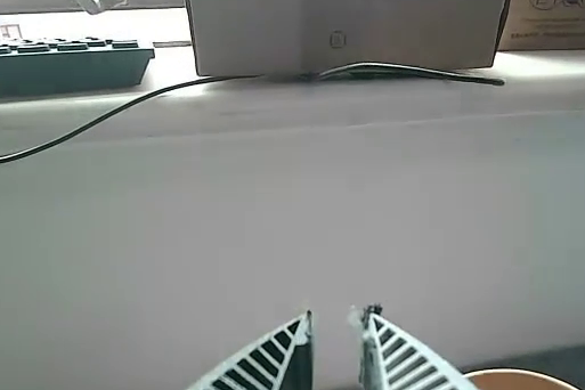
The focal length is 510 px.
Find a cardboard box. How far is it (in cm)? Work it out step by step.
Location: (299, 24)
Edges: (191, 25), (502, 25)
Apparent size = 502 - 191 = 311 px
Real size ~ 18.2 cm
Depth = focal length * real size / apparent size = 510 * 18.2 / 311 = 29.8 cm
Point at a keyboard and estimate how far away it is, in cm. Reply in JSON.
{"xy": [27, 67], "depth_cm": 28.1}
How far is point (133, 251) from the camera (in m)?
0.36
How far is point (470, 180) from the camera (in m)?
0.39
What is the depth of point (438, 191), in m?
0.39
